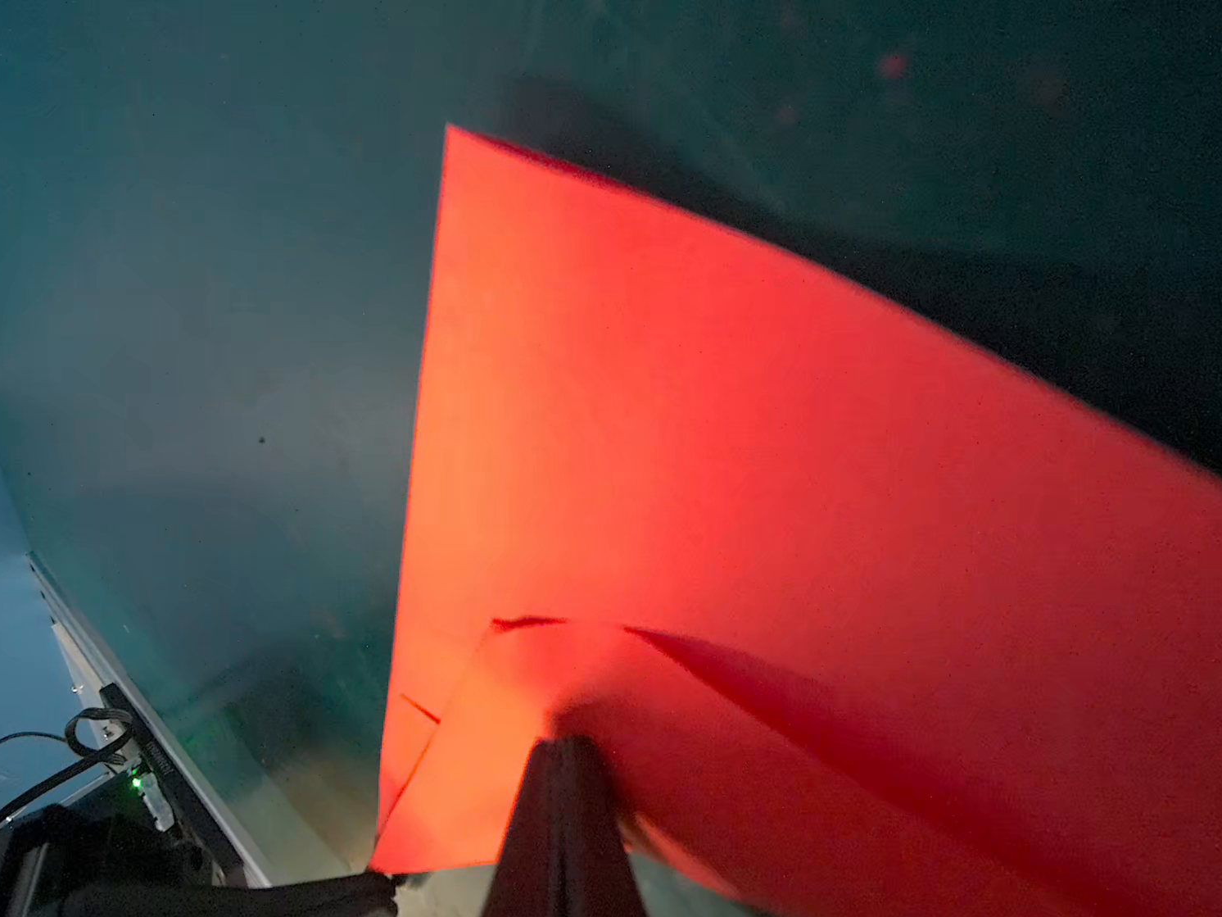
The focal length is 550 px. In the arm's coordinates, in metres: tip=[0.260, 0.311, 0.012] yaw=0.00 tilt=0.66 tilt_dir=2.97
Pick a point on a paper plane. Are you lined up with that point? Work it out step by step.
Paper plane: at (736, 425)
Spot straight below the gripper: (556, 756)
Error right in the picture ≈ 0.026 m
Error up in the picture ≈ 0.063 m
Picture right, in the arm's axes = (cos(yaw), sin(yaw)) = (cos(0.00), sin(0.00)) = (1.000, 0.000)
Picture up, in the arm's axes = (-sin(yaw), cos(yaw)) = (0.000, 1.000)
Move = error right × picture right + error up × picture up = 0.026 × (1.000, 0.000) + 0.063 × (0.000, 1.000) = (0.026, 0.063) m
Goal = tip + move = (0.260, 0.311) + (0.026, 0.063) = (0.286, 0.374) m
Distance to move = √(0.026² + 0.063²) = 0.068 m
Lined up (within 0.02 m)? 0.068 ≥ 0.02, so no
